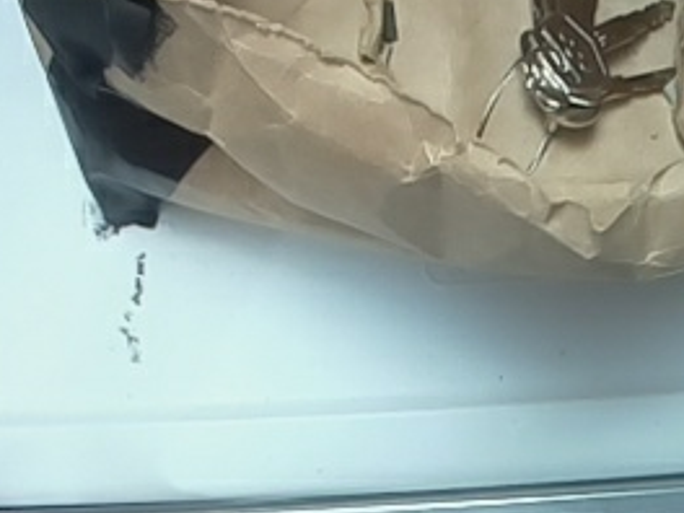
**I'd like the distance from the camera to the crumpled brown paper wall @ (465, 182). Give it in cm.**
15.9 centimeters

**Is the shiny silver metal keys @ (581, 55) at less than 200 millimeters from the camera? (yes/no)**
no

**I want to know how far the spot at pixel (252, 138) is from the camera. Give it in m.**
0.176 meters

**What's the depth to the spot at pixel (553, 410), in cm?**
27.1 centimeters

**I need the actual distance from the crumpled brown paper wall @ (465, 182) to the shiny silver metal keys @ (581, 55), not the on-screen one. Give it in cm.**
14.5 centimeters

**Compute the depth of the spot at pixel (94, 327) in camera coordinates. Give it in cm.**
28.7 centimeters

